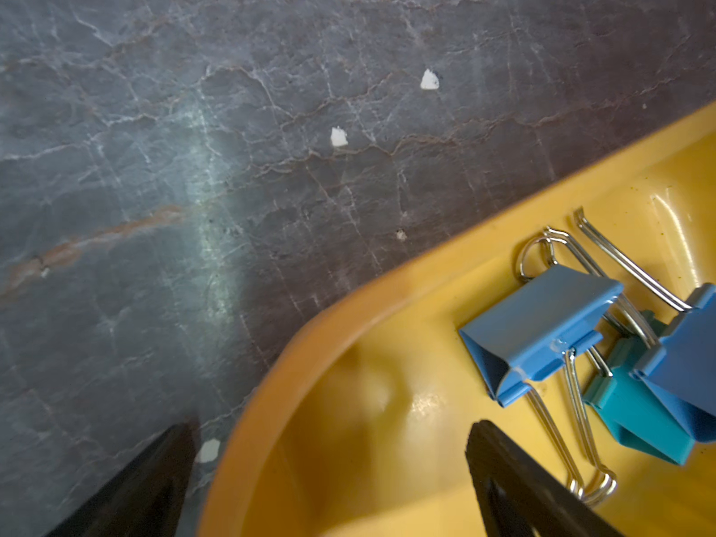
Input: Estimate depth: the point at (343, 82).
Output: 11.9 centimeters
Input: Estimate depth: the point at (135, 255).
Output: 9.3 centimeters
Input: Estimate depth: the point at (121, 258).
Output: 9.2 centimeters
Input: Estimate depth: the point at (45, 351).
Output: 8.4 centimeters
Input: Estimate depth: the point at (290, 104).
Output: 11.2 centimeters
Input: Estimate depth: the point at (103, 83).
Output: 9.1 centimeters
